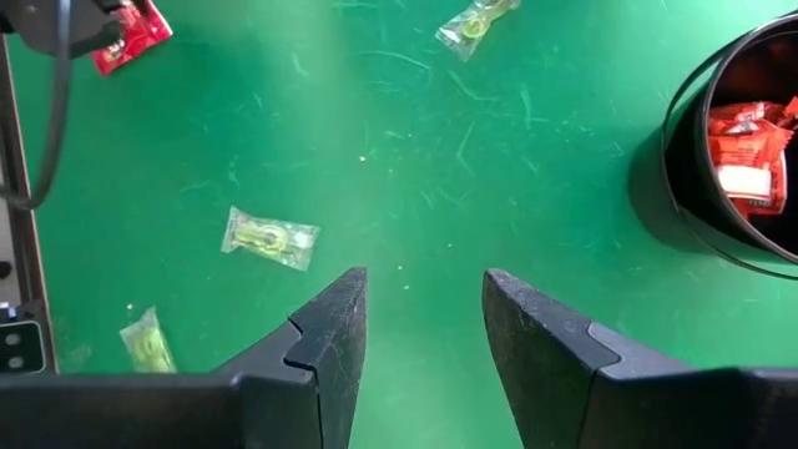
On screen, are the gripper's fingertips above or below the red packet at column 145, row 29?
In the camera image, the gripper's fingertips are below the red packet at column 145, row 29.
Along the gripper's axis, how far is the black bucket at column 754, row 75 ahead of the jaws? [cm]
Around 19.2 centimetres forward.
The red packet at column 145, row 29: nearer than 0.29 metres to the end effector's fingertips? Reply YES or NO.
NO
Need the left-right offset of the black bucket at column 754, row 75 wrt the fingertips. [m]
It comes to 0.230 metres right.
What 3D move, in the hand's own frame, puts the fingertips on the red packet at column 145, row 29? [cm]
Shift 23.9 centimetres left, 9.1 centimetres up and 30.8 centimetres forward.
